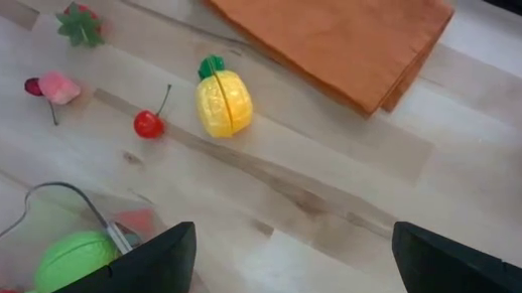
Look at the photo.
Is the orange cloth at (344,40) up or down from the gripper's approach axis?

up

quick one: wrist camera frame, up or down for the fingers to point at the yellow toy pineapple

up

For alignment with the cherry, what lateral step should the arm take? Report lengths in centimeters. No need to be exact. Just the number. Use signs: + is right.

-13

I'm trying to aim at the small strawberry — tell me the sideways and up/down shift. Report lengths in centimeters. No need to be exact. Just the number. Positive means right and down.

-20, -9

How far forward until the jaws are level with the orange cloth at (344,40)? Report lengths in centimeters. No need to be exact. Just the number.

23

